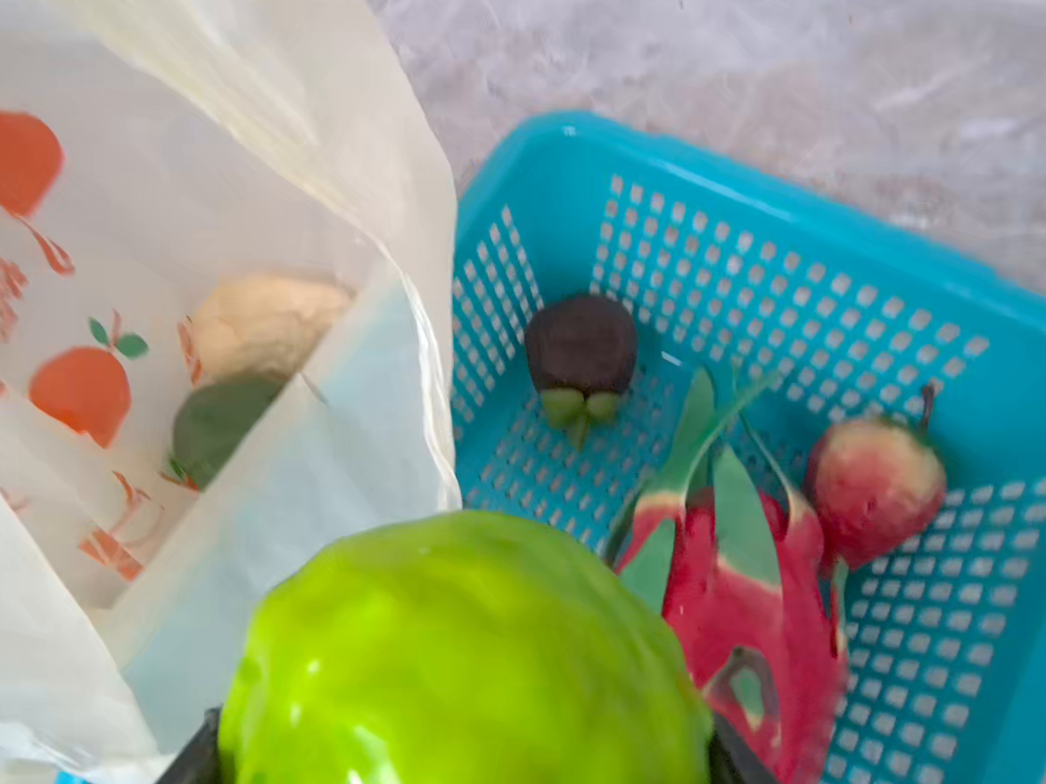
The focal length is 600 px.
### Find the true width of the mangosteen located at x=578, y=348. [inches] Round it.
2 inches

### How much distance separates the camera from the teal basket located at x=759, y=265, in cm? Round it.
26 centimeters

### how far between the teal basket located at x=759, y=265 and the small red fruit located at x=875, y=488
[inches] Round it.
4 inches

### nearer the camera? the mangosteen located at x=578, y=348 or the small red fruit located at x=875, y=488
the small red fruit

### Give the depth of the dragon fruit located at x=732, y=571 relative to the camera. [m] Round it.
0.21 meters

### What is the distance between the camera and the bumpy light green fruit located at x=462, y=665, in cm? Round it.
7 centimeters

